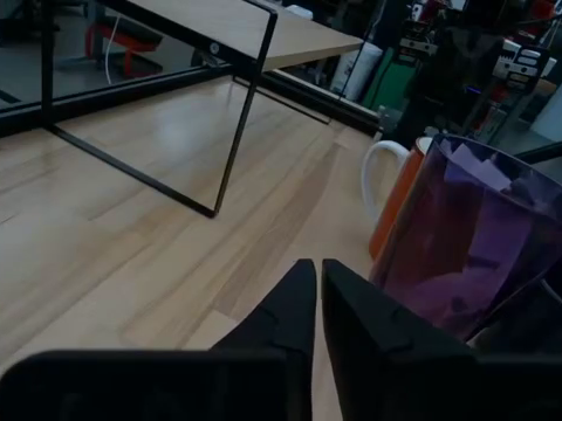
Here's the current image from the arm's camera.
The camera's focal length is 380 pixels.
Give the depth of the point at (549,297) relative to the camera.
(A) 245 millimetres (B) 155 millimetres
A
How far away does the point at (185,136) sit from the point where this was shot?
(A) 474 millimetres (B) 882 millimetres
A
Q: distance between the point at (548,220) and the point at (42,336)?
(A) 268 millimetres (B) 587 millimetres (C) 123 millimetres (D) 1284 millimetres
A
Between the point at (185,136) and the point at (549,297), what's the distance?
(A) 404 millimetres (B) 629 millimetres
A
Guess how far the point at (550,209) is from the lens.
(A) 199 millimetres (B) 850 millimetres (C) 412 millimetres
A
